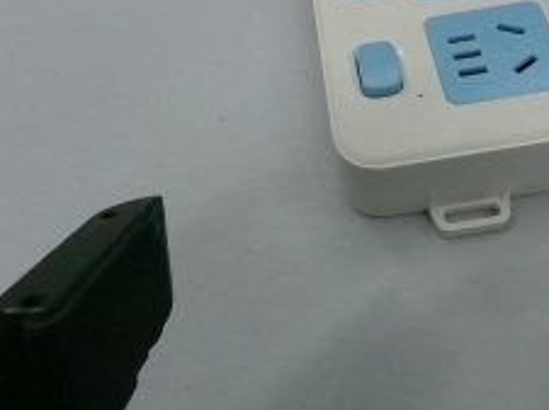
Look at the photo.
### Sorting the image centre and the power strip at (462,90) by x descending, which comes first, the centre or the object? Answer in JSON.
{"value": "the object"}

### Which vertical rule-of-thirds line is the power strip nearer to: right or left? Answer in JSON.
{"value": "right"}

